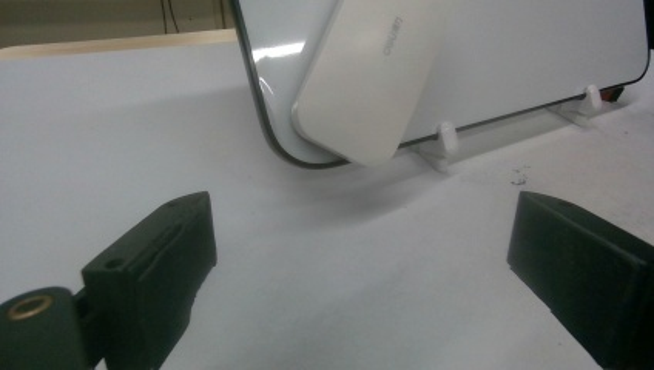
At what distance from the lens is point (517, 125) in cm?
28.7

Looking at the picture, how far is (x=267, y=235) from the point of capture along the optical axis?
18.4cm

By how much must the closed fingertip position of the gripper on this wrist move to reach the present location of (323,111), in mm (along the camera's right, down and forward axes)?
(-12, -43, 54)

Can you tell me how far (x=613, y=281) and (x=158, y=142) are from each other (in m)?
0.25

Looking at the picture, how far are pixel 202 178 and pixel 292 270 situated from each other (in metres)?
0.09

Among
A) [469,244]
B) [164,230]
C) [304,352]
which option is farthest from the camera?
[469,244]

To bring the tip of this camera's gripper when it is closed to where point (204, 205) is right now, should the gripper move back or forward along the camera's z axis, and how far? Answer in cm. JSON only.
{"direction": "back", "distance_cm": 2.7}

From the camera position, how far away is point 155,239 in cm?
6.9

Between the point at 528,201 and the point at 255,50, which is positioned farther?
the point at 255,50

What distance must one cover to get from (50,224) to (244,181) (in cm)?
10.7

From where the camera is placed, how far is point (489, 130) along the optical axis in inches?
10.92

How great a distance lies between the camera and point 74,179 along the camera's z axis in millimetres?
204

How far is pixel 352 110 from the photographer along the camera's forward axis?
0.556 feet

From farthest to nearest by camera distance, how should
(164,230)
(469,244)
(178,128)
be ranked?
(178,128), (469,244), (164,230)

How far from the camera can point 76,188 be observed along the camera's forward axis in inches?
7.88

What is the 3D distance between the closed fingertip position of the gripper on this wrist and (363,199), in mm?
96

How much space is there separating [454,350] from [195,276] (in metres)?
0.12

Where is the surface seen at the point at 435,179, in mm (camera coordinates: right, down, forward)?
(75, -3, 226)

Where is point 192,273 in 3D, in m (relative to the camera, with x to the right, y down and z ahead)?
(-0.031, 0.021, 0.077)

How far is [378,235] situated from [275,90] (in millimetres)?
98

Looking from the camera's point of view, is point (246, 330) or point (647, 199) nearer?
point (246, 330)

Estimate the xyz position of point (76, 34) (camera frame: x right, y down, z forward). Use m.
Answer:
(-0.784, -0.472, 1.042)

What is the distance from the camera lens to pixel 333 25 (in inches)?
6.44

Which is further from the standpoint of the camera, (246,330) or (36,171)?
(36,171)

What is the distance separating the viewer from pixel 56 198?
0.19 metres

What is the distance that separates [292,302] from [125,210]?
113 mm

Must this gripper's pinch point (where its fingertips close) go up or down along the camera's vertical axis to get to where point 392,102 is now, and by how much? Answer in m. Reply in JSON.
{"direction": "up", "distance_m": 0.049}
